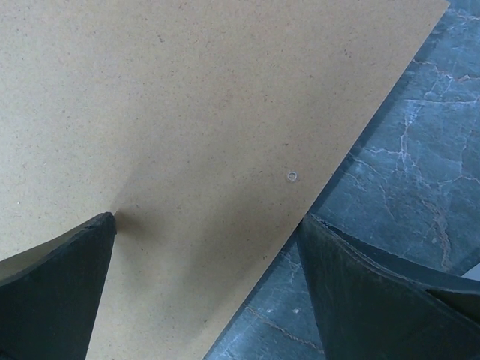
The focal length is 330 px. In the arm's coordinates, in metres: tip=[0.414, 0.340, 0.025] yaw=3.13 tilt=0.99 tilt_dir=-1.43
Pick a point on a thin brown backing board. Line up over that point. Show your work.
Thin brown backing board: at (142, 108)
Going straight down, the gripper lands at: (205, 218)
Error right in the picture ≈ -0.028 m
Error up in the picture ≈ 0.052 m
Picture right, in the arm's axes = (cos(yaw), sin(yaw)) = (cos(3.13), sin(3.13)) = (-1.000, 0.012)
Picture up, in the arm's axes = (-sin(yaw), cos(yaw)) = (-0.012, -1.000)
Move = error right × picture right + error up × picture up = -0.028 × (-1.000, 0.012) + 0.052 × (-0.012, -1.000) = (0.027, -0.052) m
Goal = tip + move = (0.414, 0.340) + (0.027, -0.052) = (0.441, 0.288) m
Length of the move = √(0.027² + (-0.052)²) = 0.059 m
Lined up to begin with (within 0.02 m)? 0.059 ≥ 0.02, so no
